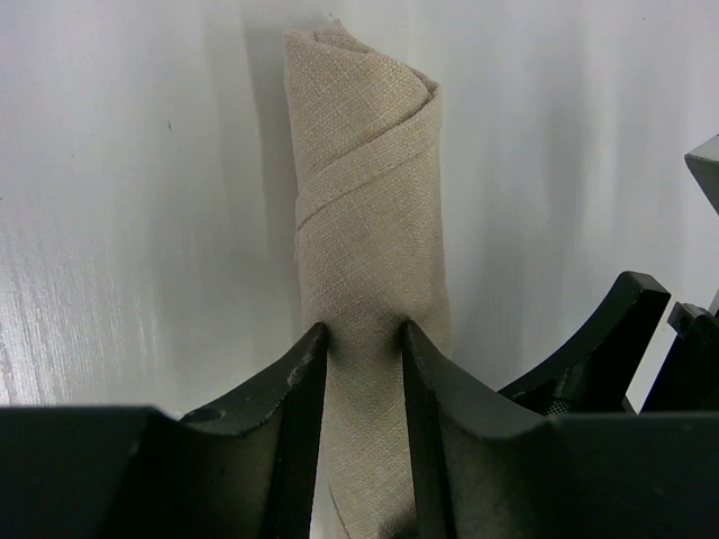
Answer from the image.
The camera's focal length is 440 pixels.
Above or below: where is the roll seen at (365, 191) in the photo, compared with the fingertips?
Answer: Above.
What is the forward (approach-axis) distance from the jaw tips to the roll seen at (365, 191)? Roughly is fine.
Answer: 2 centimetres.
